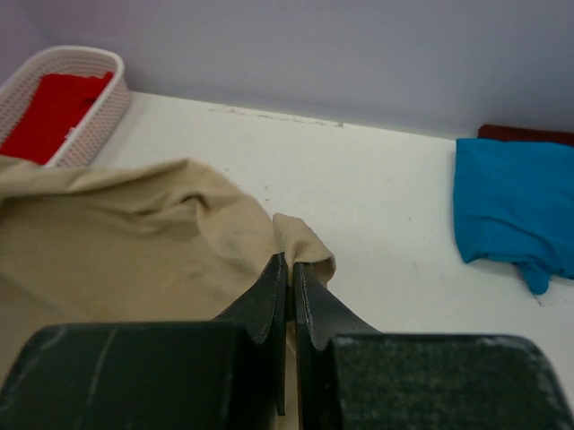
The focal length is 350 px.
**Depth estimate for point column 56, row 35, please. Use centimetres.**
76.2 centimetres

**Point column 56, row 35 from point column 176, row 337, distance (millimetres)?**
982 millimetres

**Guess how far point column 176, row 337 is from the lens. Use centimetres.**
3.4 centimetres

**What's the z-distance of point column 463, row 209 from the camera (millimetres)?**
549 millimetres

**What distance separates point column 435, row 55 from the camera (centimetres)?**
55.2 centimetres

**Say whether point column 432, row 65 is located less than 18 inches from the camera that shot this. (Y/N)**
N

